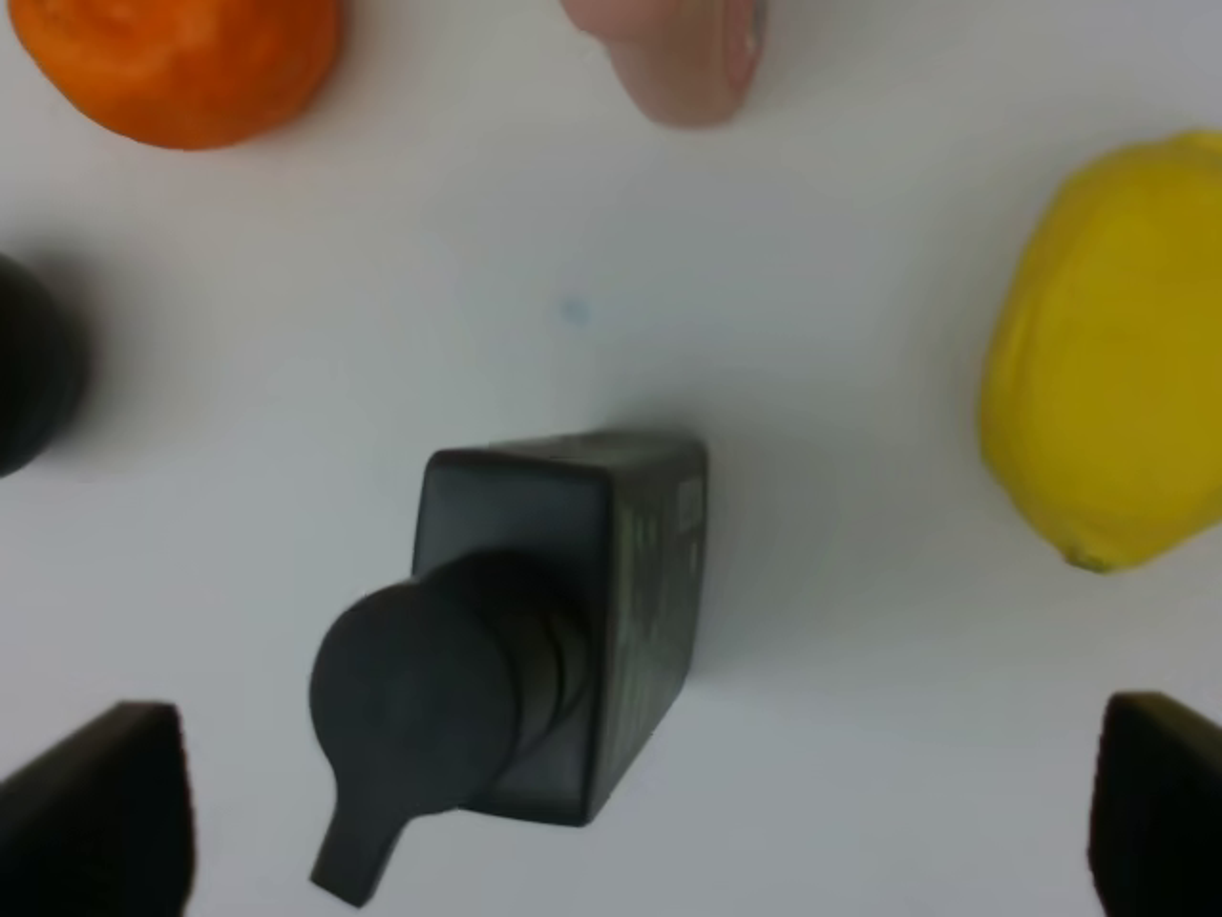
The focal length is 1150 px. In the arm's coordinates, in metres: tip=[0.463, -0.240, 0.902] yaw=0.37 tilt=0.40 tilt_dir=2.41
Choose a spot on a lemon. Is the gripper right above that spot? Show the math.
Lemon: pixel (1116, 373)
Where the gripper would land: (755, 559)
Offset right in the picture ~ 0.070 m
Offset up in the picture ~ 0.043 m
Picture right, in the arm's axes = (cos(yaw), sin(yaw)) = (cos(0.37), sin(0.37)) = (0.932, 0.362)
Picture up, in the arm's axes = (-sin(yaw), cos(yaw)) = (-0.362, 0.932)
Move = offset right * picture right + offset up * picture up = 0.070 * (0.932, 0.362) + 0.043 * (-0.362, 0.932) = (0.050, 0.065) m
Goal = tip + move = (0.463, -0.240) + (0.050, 0.065) = (0.513, -0.175) m
Distance to move = sqrt(0.050**2 + 0.065**2) = 0.082 m
Lined up (within 0.02 m)? 0.082 >= 0.02, so no
